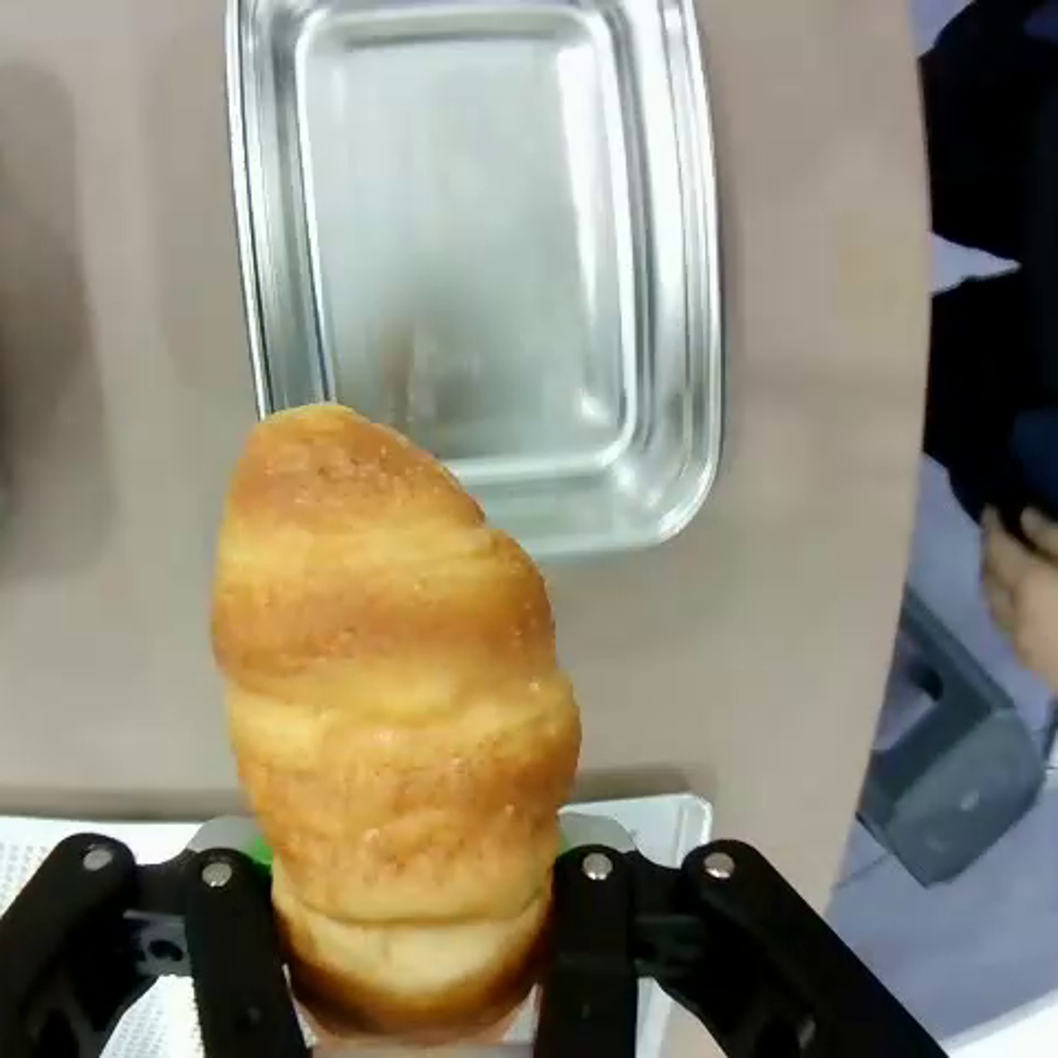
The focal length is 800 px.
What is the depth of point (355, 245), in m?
0.248
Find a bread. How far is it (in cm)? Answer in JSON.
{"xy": [406, 726], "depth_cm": 8.9}
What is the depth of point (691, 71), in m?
0.184
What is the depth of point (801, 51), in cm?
22.2
